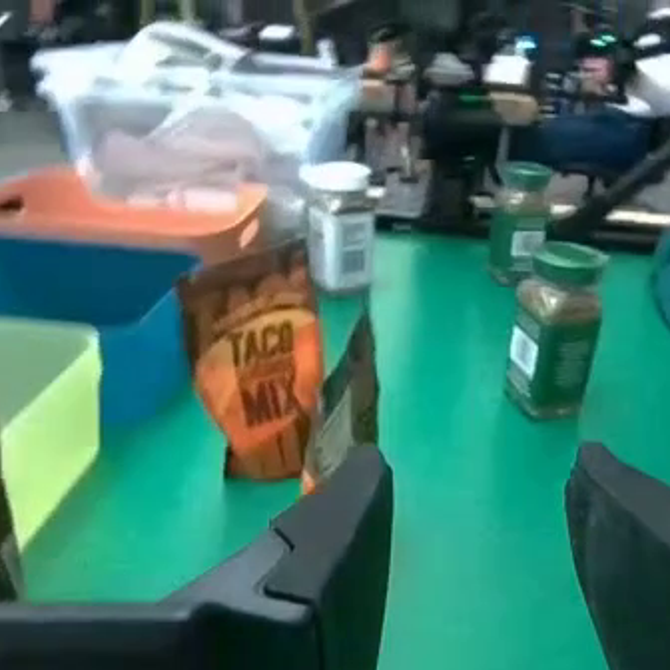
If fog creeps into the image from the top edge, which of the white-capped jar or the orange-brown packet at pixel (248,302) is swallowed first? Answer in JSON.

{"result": "the white-capped jar"}

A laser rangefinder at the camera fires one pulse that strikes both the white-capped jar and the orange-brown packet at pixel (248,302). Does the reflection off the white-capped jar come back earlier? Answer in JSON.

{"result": "no"}

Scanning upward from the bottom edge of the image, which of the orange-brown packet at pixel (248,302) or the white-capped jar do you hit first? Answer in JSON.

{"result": "the orange-brown packet"}

